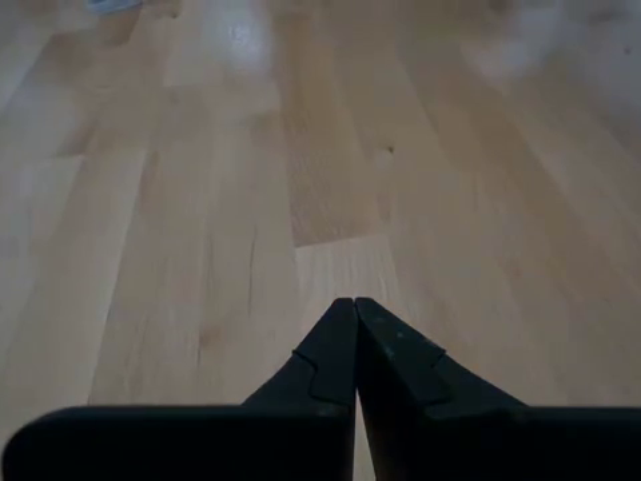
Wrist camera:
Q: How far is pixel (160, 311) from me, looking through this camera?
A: About 7.4 inches
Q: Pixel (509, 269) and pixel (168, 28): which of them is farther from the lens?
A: Pixel (168, 28)
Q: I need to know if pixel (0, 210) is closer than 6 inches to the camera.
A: No
